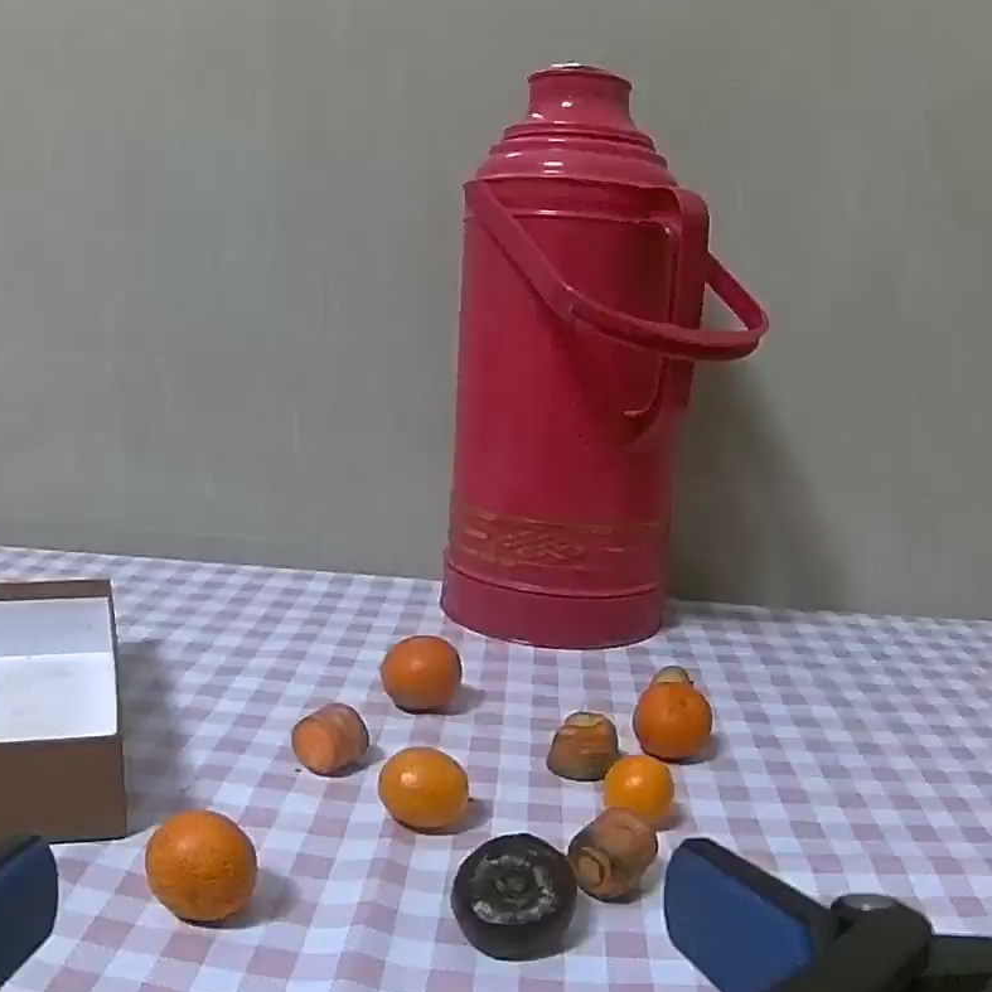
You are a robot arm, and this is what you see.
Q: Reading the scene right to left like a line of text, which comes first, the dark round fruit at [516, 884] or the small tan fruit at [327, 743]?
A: the dark round fruit
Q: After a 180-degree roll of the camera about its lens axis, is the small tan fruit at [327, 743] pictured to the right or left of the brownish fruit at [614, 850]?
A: right
